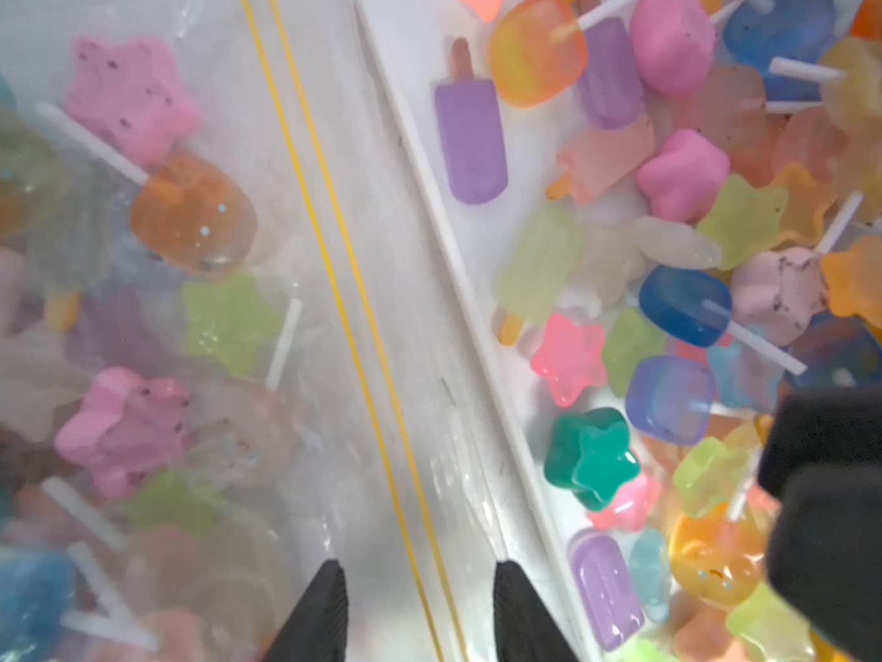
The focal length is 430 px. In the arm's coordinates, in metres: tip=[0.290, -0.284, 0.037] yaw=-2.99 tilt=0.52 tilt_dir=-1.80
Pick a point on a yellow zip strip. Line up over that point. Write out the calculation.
Yellow zip strip: at (251, 27)
Going straight down, the gripper lands at: (415, 548)
Error right in the image ≈ -0.038 m
Error up in the image ≈ 0.119 m
Image right, in the arm's axes = (cos(yaw), sin(yaw)) = (cos(-2.99), sin(-2.99)) = (-0.989, -0.151)
Image up, in the arm's axes = (-sin(yaw), cos(yaw)) = (0.151, -0.989)
Move = error right * image right + error up * image up = -0.038 * (-0.989, -0.151) + 0.119 * (0.151, -0.989) = (0.056, -0.112) m
Target = tip + move = (0.290, -0.284) + (0.056, -0.112) = (0.346, -0.396) m
Distance to move = sqrt(0.056^2 + (-0.112)^2) = 0.125 m
Lined up before moving (within 0.02 m)? 0.125 >= 0.02, so no
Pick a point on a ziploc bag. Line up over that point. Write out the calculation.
Ziploc bag: at (101, 446)
Going straight down, the gripper lands at: (415, 548)
Error right in the image ≈ -0.065 m
Error up in the image ≈ 0.031 m
Image right, in the arm's axes = (cos(yaw), sin(yaw)) = (cos(-2.99), sin(-2.99)) = (-0.989, -0.151)
Image up, in the arm's axes = (-sin(yaw), cos(yaw)) = (0.151, -0.989)
Move = error right * image right + error up * image up = -0.065 * (-0.989, -0.151) + 0.031 * (0.151, -0.989) = (0.069, -0.021) m
Target = tip + move = (0.290, -0.284) + (0.069, -0.021) = (0.359, -0.305) m
Distance to move = sqrt(0.069^2 + (-0.021)^2) = 0.072 m
Lined up before moving (within 0.02 m)? 0.072 >= 0.02, so no
